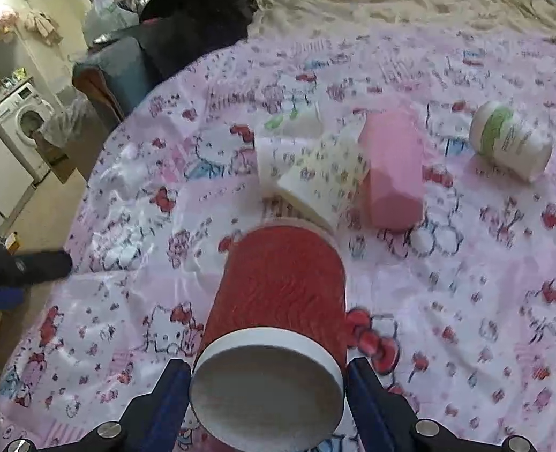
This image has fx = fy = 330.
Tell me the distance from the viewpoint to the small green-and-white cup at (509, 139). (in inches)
10.6 in
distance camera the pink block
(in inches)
10.8 in
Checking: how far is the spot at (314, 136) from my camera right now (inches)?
13.7 in
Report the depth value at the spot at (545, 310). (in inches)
7.6 in
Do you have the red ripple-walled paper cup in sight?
yes
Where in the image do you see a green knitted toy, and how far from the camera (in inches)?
not in view
